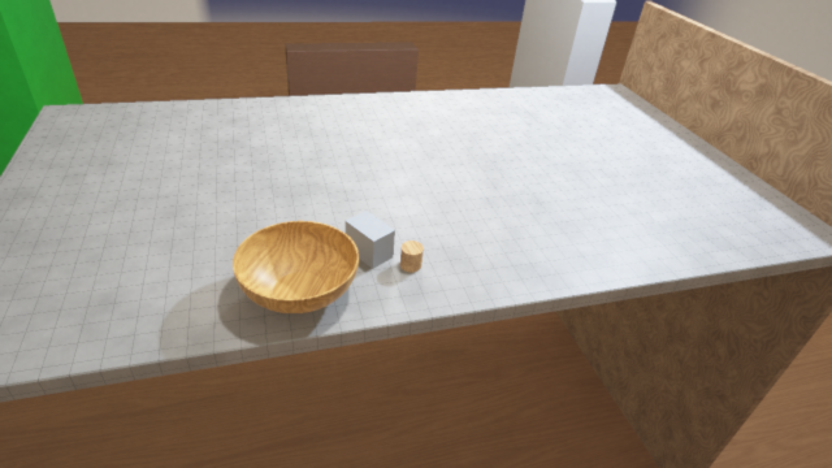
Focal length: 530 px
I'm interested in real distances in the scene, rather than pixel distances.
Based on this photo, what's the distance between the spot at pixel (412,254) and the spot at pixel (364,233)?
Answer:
81 millimetres
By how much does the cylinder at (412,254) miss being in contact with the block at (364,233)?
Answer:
15 millimetres
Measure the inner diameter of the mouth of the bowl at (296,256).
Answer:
168 millimetres
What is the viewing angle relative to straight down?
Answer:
53 degrees
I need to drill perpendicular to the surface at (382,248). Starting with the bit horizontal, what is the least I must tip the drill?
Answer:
0 degrees
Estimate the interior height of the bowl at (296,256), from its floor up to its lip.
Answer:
62 millimetres
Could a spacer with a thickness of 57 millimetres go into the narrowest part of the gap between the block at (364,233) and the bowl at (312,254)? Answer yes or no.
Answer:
no
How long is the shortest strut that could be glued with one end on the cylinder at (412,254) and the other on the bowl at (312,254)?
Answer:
79 millimetres
